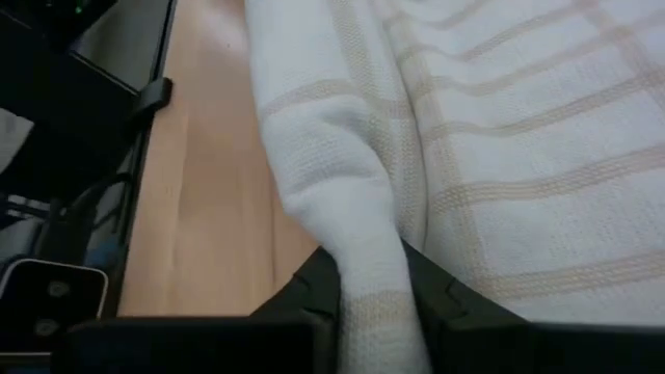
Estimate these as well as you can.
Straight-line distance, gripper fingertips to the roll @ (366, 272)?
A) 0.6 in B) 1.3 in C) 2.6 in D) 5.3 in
B

